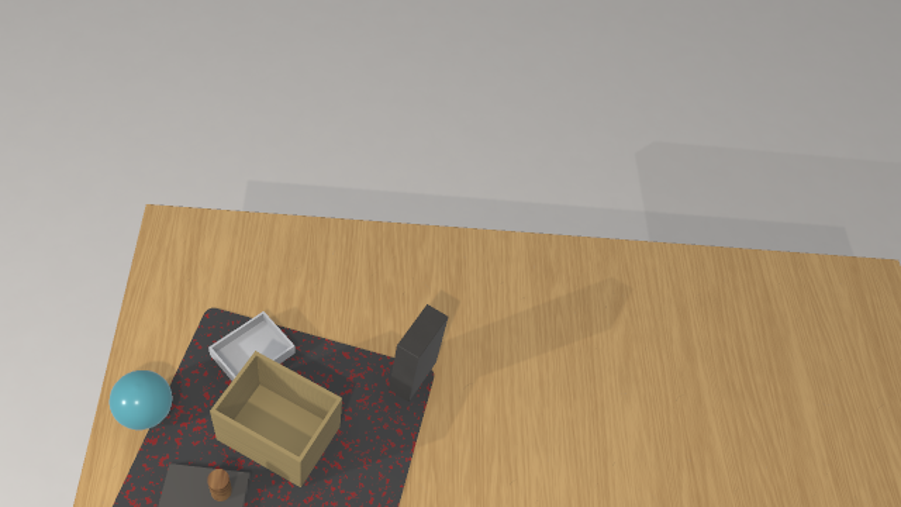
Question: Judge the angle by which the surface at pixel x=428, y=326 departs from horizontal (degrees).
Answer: 1

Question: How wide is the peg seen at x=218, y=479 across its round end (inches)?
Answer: 1

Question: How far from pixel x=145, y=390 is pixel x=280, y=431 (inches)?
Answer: 7

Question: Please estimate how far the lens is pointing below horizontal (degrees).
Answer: 55

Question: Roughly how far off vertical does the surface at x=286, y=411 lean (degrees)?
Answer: 90

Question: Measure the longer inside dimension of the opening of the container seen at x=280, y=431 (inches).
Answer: 4

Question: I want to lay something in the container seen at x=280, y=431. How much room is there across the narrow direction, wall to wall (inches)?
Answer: 3

